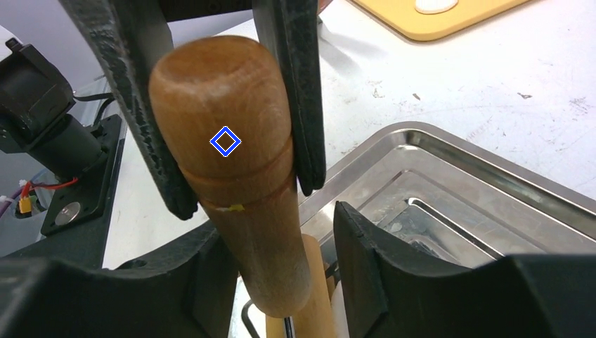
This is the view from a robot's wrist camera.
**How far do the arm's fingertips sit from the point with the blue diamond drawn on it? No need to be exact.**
The fingertips are 93 mm from the point with the blue diamond drawn on it.

